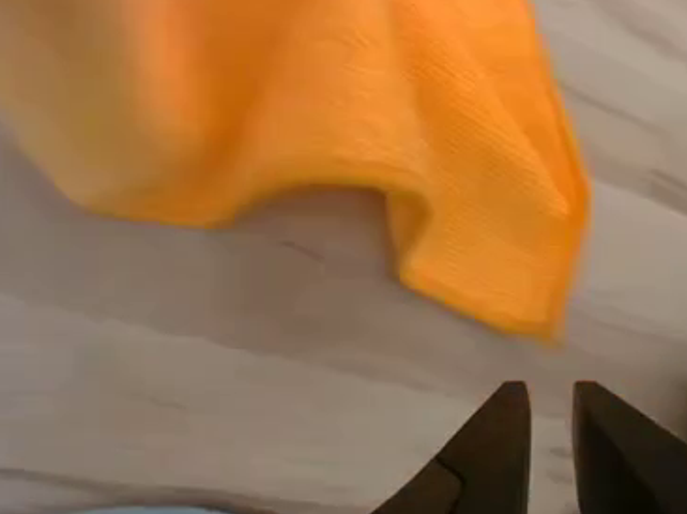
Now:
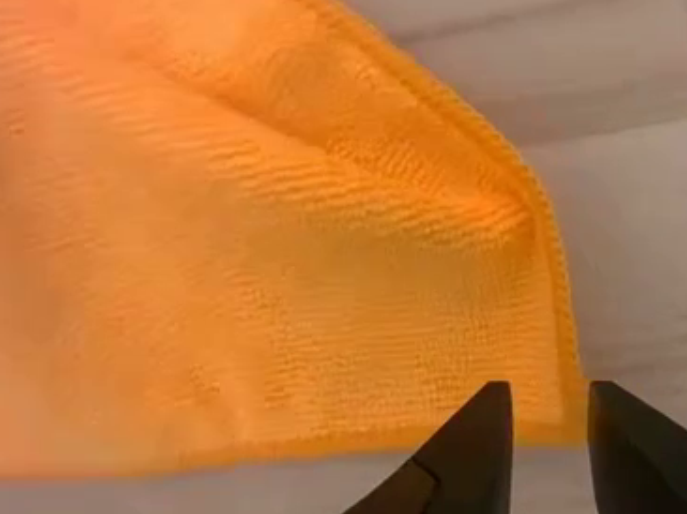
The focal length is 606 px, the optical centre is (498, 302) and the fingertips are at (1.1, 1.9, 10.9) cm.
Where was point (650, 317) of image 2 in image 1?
[581, 285]
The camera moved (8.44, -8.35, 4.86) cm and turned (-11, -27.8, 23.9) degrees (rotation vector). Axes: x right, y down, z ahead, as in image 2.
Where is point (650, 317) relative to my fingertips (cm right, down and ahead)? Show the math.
In image 1: (581, 285)
Lens distortion: small
Without the rotation = (581, 285) rotated by (11, 27.8, -23.9) degrees = (884, 39)
Shift in y = 39 - 317 = -278 px
Pixels from centre = 39 - 302 = -263 px
Depth = (focal length · move down - pixels from centre · move ahead) / shift = (606 · (-8.35) - (-263) · 4.86) / (-278) = (-5060.1 - (-1278.18)) / (-278) = -3781.92 / (-278) = 13.6 cm
Right of the camera = (x - centre x) · depth / focal length = (650 - 498) · 13.6 / 606 = 3.4 cm
Down from the camera = (y - centre y) · depth / focal length = (317 - 302) · 13.6 / 606 = 0.3 cm
Offset = (right, down, depth) - fingertips = (3.4, 0.3, 13.6) - (1.1, 1.9, 10.9) = (2.3, -1.6, 2.7) cm
Between the fingers? no
